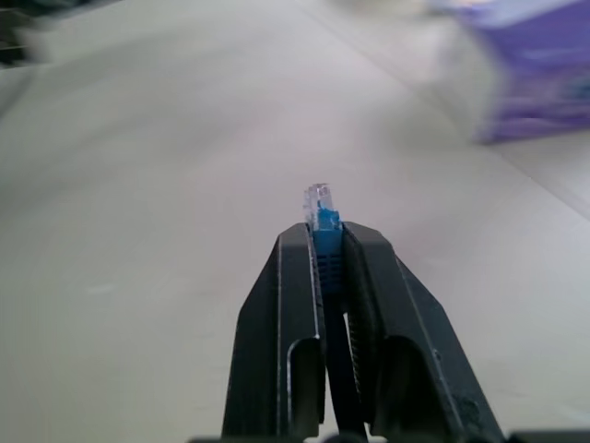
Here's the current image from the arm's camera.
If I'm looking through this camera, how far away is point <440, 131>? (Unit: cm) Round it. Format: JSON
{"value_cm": 28}
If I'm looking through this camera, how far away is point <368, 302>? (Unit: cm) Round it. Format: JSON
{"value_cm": 6}
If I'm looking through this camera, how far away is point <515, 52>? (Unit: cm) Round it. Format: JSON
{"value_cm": 22}
